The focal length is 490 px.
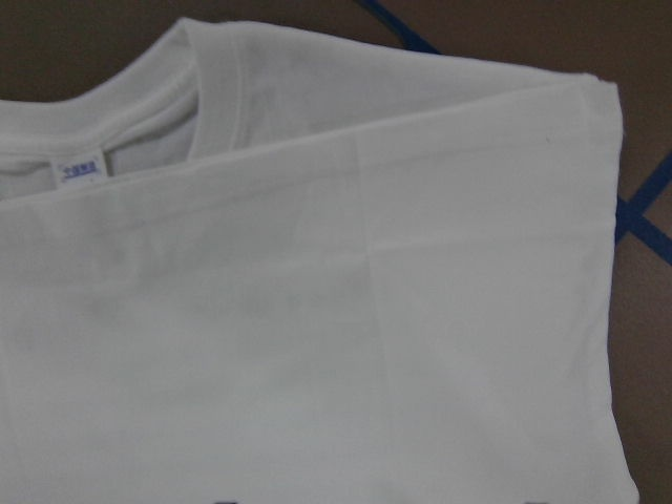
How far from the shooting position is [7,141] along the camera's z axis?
0.865 feet

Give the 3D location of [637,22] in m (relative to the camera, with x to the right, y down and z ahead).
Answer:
(0.149, -0.113, 0.239)

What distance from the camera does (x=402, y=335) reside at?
271mm

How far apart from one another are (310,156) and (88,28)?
0.136 meters

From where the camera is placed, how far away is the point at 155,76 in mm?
257

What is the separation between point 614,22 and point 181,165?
0.769ft

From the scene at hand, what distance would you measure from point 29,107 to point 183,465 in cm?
22.2

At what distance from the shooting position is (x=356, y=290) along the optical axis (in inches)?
10.62

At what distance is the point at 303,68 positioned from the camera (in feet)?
0.837

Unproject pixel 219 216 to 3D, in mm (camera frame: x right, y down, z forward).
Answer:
(-65, -19, 269)

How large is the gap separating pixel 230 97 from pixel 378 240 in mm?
111

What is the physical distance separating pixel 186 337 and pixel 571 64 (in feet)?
0.835

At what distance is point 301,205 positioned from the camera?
0.868 feet

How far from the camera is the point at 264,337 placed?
0.278 meters

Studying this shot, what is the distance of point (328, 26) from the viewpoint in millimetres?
251

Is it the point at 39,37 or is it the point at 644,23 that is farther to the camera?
the point at 39,37

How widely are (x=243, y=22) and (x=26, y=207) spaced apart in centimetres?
16.0

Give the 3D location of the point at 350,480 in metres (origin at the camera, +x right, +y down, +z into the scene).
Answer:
(0.008, 0.135, 0.285)

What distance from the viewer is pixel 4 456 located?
0.305 m
